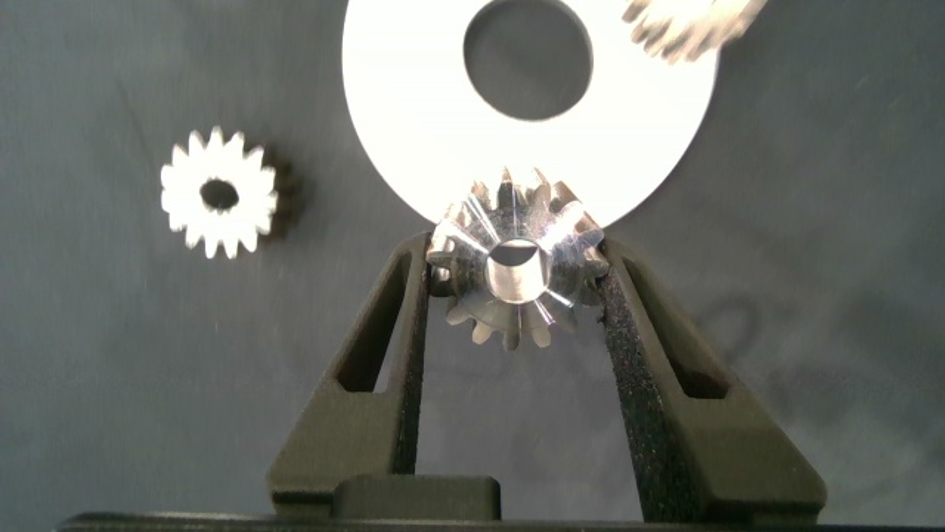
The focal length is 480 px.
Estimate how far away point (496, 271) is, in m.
0.116
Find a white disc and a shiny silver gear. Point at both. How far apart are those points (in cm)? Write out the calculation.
White disc: pixel (440, 141), depth ≈ 18.3 cm
Shiny silver gear: pixel (520, 220), depth ≈ 10.7 cm
Difference in the image plane ≈ 4.4 cm
Depth difference = 18.3 - 10.7 = 7.6 cm
Distance = √(difference in the image plane² + depth difference²) = √(4.4² + 7.6²) = 8.8 cm
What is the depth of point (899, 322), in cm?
20.1
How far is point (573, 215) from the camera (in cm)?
10.8
